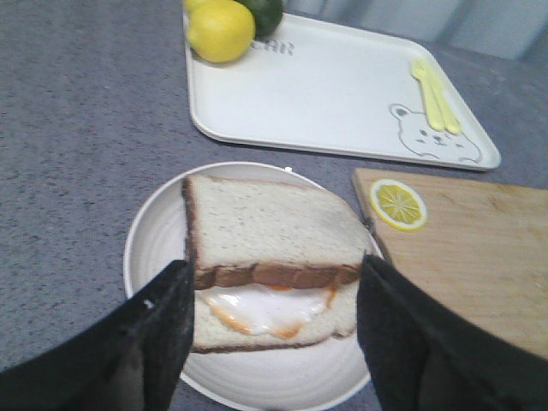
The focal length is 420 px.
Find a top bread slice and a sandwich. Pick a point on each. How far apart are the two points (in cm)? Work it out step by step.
Top bread slice: pixel (269, 233), depth ≈ 29.8 cm
Sandwich: pixel (276, 248), depth ≈ 28.7 cm
Offset in the image plane ≈ 1.1 cm
Depth offset = 29.8 - 28.7 = 1.1 cm
Straight-line distance = sqrt(offset in the image plane^2 + depth offset^2) = sqrt(1.1^2 + 1.1^2) = 1.6 cm
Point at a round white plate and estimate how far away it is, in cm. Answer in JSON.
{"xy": [317, 377], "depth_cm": 28.5}
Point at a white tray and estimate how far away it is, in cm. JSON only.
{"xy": [328, 87], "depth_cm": 52.8}
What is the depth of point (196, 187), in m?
0.320
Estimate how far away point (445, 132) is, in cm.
53.8
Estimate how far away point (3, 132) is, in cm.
34.6
